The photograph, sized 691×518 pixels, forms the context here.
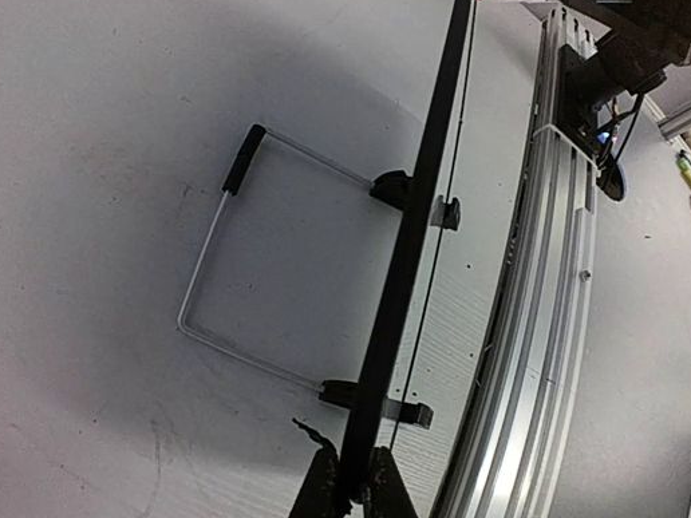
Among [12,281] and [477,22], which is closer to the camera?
[12,281]

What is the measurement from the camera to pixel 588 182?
1.571ft

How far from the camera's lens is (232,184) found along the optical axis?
28.9cm

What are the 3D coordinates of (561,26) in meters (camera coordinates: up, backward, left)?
(0.360, -0.591, -0.338)

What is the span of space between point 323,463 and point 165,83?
29.6 cm

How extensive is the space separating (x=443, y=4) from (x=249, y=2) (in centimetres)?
25.7

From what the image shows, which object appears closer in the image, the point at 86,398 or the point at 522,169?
the point at 86,398

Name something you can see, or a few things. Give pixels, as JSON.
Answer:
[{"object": "single bent wire stand", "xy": [196, 279]}]

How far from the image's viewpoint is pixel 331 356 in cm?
29.1

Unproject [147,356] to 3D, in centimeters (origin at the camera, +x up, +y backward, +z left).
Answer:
(-5.7, -24.1, 11.3)

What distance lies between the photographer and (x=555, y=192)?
0.442m

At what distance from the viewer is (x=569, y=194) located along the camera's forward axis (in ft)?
1.484

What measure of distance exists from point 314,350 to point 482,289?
0.158m

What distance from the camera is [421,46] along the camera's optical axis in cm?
43.5

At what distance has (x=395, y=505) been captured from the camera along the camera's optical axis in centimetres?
7.1

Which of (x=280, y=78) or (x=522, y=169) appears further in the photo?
(x=522, y=169)

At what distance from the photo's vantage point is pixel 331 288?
306 mm

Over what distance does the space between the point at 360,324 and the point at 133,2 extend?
1.018ft
